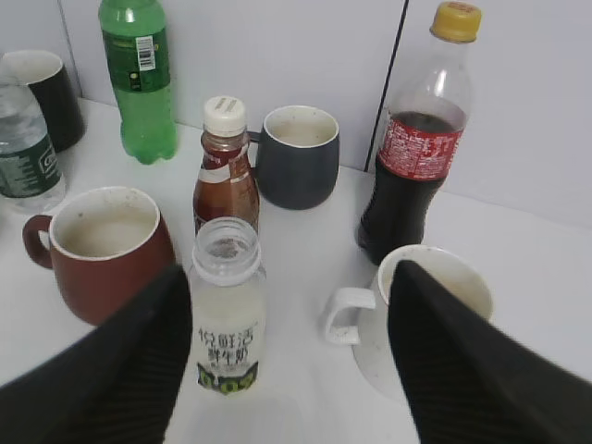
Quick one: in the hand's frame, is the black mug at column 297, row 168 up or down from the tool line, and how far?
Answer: 74 mm down
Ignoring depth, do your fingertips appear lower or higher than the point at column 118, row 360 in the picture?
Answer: higher
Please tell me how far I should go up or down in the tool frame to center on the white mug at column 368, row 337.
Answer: 149 mm down
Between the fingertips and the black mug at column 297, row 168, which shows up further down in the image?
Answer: the fingertips
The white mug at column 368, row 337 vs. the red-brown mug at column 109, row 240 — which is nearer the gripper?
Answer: the white mug
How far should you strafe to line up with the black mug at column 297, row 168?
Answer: 9 mm to the right
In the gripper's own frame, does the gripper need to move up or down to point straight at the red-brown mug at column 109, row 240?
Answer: down
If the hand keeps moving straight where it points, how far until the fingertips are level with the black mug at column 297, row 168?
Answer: 310 mm
